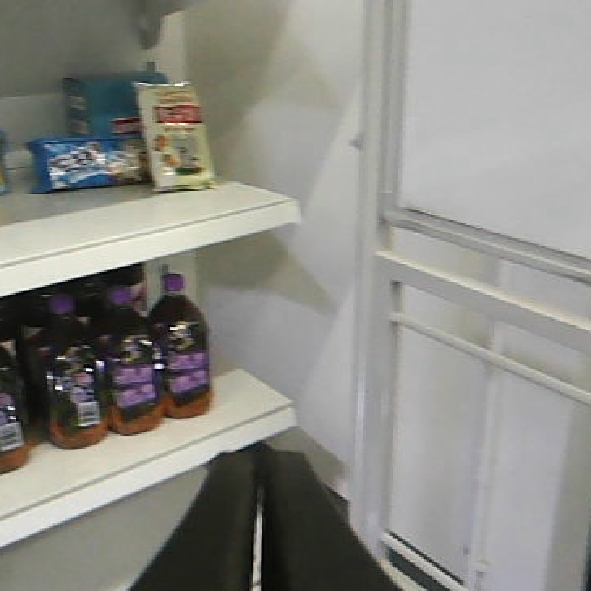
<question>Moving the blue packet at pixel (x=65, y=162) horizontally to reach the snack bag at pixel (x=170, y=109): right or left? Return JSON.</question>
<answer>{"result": "right"}</answer>
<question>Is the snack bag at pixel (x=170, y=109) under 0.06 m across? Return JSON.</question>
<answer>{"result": false}</answer>
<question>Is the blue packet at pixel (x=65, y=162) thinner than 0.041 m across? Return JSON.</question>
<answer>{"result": false}</answer>
